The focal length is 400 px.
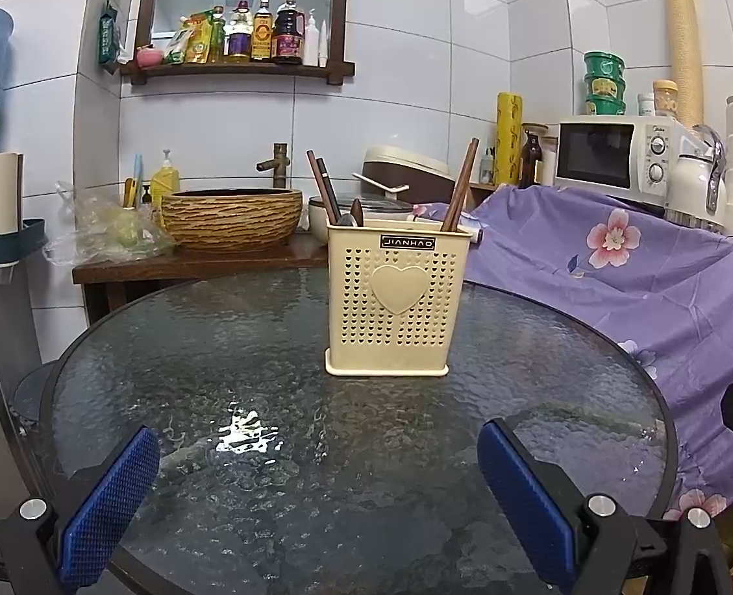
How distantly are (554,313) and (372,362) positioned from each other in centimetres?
43.4

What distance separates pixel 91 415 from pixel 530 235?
111.9cm

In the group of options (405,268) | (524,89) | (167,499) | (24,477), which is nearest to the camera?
(167,499)

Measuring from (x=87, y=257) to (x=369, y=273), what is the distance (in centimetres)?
77.5

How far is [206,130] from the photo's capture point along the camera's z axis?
1157mm

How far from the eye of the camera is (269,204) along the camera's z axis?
0.906 metres

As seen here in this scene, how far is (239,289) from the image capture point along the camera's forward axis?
2.232ft

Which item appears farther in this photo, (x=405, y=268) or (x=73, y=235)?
(x=73, y=235)

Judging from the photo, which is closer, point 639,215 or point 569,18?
point 639,215

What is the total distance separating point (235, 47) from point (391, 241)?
106.4 centimetres

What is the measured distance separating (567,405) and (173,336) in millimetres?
480

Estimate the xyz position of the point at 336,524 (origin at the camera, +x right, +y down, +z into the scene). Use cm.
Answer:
(-1.6, 14.5, 22.5)

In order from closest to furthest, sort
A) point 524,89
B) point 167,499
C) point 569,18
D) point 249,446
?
1. point 167,499
2. point 249,446
3. point 569,18
4. point 524,89

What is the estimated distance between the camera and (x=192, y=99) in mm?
1107

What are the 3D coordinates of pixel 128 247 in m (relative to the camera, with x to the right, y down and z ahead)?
(-0.574, -0.127, 0.839)

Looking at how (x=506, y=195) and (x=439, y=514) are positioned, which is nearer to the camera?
(x=439, y=514)

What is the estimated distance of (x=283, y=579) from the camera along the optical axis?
7.02 inches

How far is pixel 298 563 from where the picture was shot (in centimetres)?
19.1

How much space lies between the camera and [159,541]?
0.608 ft

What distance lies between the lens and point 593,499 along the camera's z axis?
7.0 cm

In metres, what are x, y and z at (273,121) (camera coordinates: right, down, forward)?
(-0.300, -0.594, 1.220)

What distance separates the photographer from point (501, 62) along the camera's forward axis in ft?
4.595

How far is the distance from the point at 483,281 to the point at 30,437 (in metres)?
1.109
